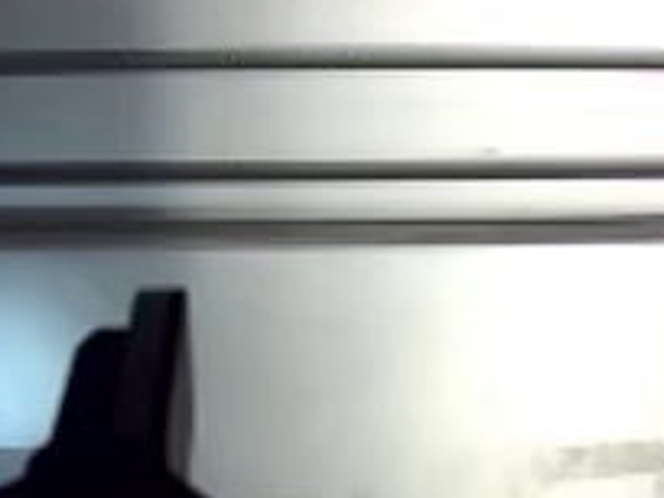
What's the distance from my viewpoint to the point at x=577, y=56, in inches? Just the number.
20.8
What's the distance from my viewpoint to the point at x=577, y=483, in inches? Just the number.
23.6
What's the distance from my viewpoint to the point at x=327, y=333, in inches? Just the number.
22.0
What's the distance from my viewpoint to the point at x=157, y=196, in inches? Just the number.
21.3
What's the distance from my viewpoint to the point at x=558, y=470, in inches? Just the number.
23.5
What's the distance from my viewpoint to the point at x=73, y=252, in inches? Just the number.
21.0
